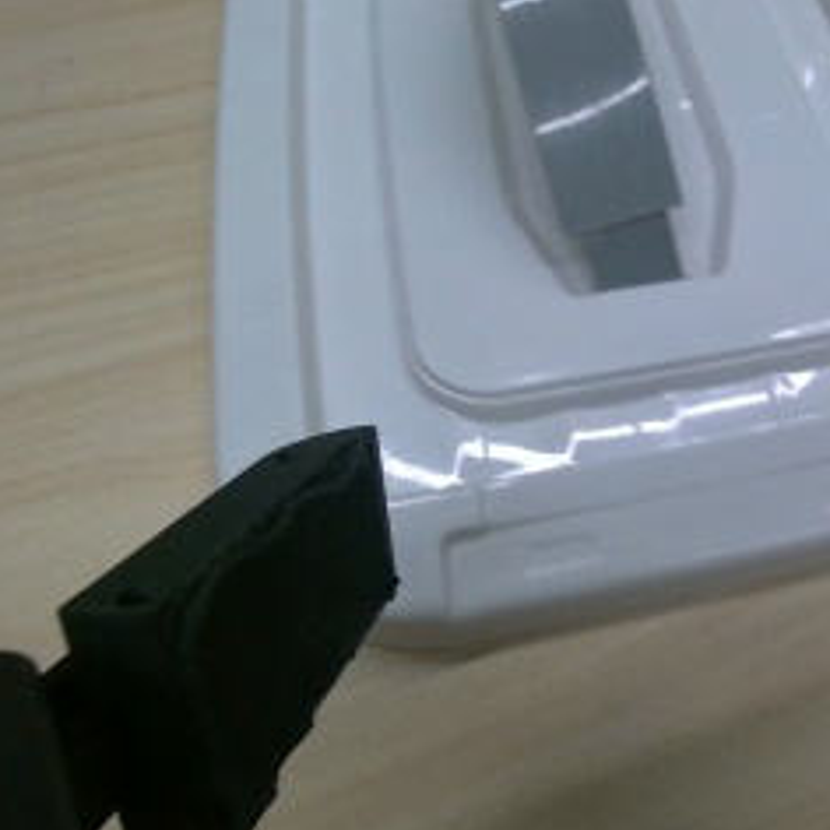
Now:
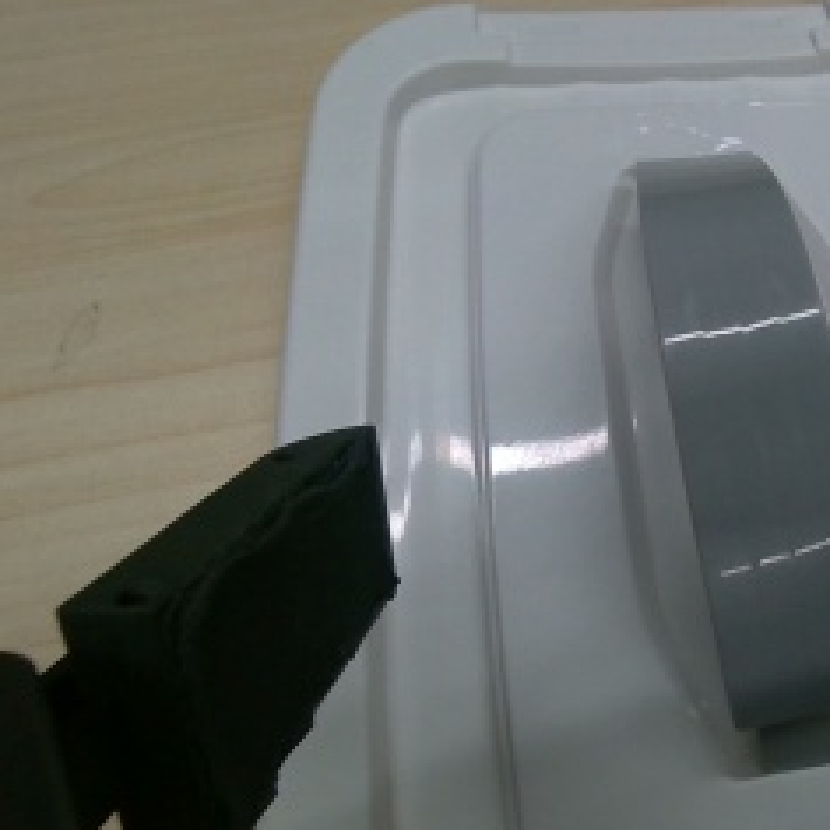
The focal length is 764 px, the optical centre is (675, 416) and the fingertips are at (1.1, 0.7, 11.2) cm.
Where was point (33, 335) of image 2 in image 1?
[16, 81]
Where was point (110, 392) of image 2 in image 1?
[84, 114]
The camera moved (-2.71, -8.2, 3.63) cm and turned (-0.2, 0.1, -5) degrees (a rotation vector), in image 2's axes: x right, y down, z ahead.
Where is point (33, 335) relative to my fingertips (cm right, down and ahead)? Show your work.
In image 1: (16, 81)
Lens distortion: small
Corrected for the turn = (16, 81) rotated by (0.2, -0.1, 5) degrees = (45, 21)
Shift in y = 21 - 335 = -314 px
Pixels from centre = 21 - 416 = -395 px
Depth = (focal length * move down - pixels from centre * move ahead) / shift = (764 * (-8.2) - (-395) * 3.63) / (-314) = (-6264.8 - (-1433.85)) / (-314) = -4830.95 / (-314) = 15.4 cm
Right of the camera ~ -13.1 cm
Down from the camera ~ -1.7 cm
From the fingertips = (right, down, depth) - fingertips = (-13.1, -1.7, 15.4) - (1.1, 0.7, 11.2) = (-14.2, -2.4, 4.2) cm
Between the fingers? no
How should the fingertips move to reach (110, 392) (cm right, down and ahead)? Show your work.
In image 1: (84, 114)
Lens distortion: small
Corrected for the turn = (84, 114) rotated by (0.2, -0.1, 5) degrees = (110, 60)
Shift in y = 60 - 392 = -332 px
Pixels from centre = 60 - 416 = -356 px
Depth = (focal length * move down - pixels from centre * move ahead) / shift = (764 * (-8.2) - (-356) * 3.63) / (-332) = (-6264.8 - (-1292.28)) / (-332) = -4972.52 / (-332) = 15.0 cm
Right of the camera = (x - centre x) * depth / focal length = (110 - 675) * 15.0 / 764 = -11.1 cm
Down from the camera = (y - centre y) * depth / focal length = (392 - 416) * 15.0 / 764 = -0.5 cm
From the fingertips = (right, down, depth) - fingertips = (-11.1, -0.5, 15.0) - (1.1, 0.7, 11.2) = (-12.2, -1.2, 3.8) cm
Between the fingers? no
